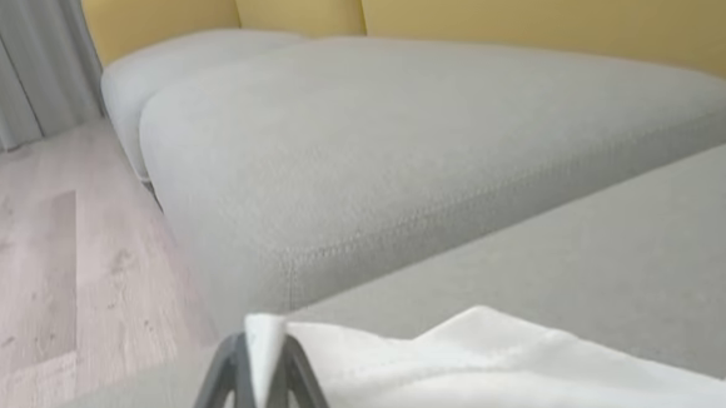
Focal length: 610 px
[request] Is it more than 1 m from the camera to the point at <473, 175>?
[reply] no
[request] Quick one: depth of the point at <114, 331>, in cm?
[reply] It's 109.5 cm away.
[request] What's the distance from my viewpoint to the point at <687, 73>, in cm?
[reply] Close to 72.6 cm.
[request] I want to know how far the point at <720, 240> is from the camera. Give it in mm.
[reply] Roughly 320 mm from the viewpoint.
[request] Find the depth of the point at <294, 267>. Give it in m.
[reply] 0.510 m or so.
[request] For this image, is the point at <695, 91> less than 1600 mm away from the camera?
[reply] yes
